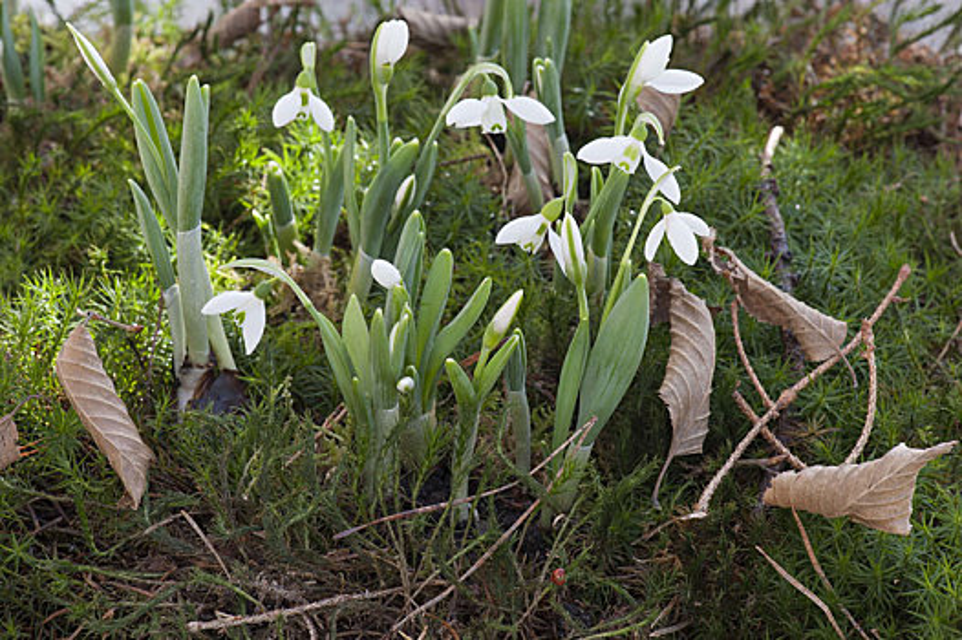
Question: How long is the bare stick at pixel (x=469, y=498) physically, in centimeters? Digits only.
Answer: 9.8

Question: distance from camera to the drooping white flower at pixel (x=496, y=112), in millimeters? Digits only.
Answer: 570

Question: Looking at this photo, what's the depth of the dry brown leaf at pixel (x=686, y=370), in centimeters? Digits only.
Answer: 59.1

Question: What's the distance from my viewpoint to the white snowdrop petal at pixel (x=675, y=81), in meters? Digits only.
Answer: 0.564

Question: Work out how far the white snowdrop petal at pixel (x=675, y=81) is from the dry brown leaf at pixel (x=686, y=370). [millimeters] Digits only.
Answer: 108

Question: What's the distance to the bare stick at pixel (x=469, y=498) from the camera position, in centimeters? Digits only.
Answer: 56.0

